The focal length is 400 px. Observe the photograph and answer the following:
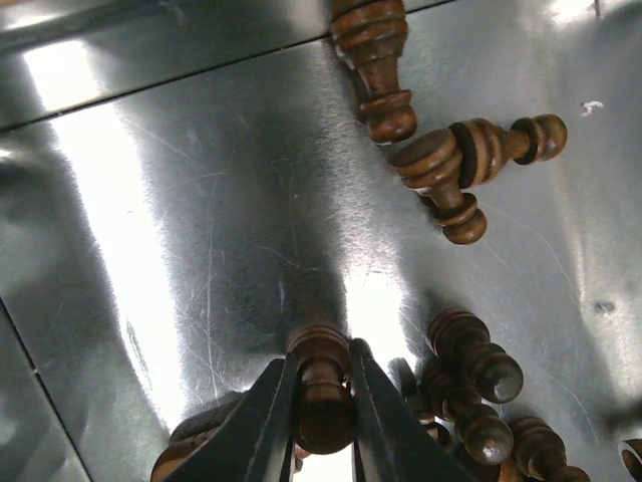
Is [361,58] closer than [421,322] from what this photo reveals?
Yes

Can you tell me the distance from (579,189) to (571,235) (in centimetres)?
1.3

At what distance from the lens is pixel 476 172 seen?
0.288 ft

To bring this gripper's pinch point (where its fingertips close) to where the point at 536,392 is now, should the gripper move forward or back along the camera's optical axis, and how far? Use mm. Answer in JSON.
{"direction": "forward", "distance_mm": 22}

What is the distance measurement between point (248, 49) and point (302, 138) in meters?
0.024

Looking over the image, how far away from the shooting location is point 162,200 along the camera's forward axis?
3.80 inches

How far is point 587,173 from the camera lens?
0.348 feet

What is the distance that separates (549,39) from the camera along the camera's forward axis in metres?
0.098

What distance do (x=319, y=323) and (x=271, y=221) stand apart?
1.21 inches

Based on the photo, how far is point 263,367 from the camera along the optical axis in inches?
4.24

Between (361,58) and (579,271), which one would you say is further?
(579,271)

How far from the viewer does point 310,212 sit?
0.331 ft

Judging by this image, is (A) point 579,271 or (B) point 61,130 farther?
(A) point 579,271

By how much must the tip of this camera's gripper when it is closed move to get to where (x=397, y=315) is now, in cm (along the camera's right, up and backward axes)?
(2.0, 1.3, -1.3)

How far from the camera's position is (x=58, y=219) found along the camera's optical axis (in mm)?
95

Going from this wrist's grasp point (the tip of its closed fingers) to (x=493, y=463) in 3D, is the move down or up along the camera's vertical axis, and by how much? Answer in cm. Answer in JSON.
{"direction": "down", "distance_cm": 1.9}

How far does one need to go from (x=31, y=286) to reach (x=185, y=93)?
0.202 ft

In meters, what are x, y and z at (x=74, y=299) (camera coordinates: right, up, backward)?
(-0.063, -0.014, -0.099)

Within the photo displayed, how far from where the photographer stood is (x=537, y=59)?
0.099 metres

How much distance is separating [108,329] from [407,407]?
0.078 metres

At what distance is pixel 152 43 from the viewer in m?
0.089

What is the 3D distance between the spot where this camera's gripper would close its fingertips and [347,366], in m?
0.008

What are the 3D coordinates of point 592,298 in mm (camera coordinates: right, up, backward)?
(79, -16, -114)

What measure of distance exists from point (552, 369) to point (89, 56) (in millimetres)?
148

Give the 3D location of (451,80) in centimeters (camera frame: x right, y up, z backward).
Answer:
(3.2, 4.1, -9.8)
